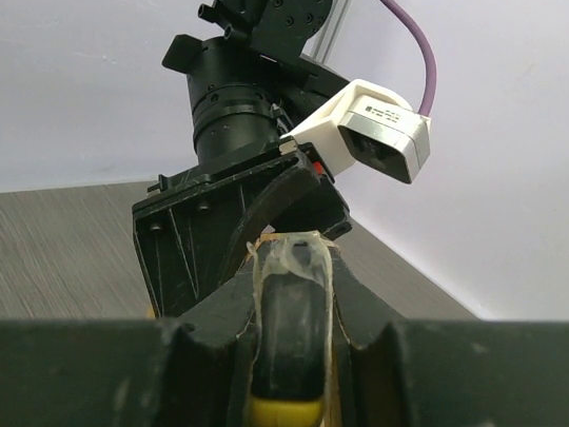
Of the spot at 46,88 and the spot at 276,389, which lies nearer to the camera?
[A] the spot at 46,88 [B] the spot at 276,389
B
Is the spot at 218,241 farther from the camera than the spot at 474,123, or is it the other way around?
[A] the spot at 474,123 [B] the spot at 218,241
A
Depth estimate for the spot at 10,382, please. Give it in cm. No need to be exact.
3 cm.
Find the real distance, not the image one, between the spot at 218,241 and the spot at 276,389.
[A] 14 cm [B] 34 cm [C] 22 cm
A
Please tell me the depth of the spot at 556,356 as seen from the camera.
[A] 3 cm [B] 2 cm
A
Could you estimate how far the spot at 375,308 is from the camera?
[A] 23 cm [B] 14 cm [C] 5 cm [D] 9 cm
D
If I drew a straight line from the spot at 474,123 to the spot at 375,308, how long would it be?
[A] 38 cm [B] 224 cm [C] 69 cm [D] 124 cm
C
